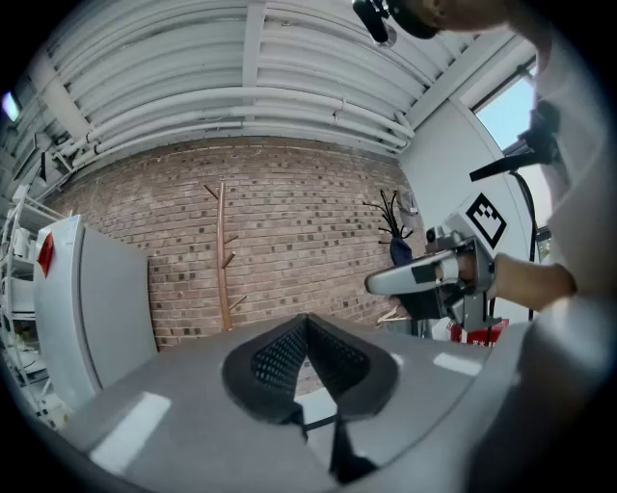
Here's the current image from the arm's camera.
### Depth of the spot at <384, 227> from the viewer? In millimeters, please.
1276mm

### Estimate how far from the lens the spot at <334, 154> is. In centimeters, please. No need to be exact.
133cm

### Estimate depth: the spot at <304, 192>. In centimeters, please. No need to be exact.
111cm

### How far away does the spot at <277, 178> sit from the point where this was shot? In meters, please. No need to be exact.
1.08m

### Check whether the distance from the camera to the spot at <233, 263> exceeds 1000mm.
no

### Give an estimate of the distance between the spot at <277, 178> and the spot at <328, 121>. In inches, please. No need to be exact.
29in

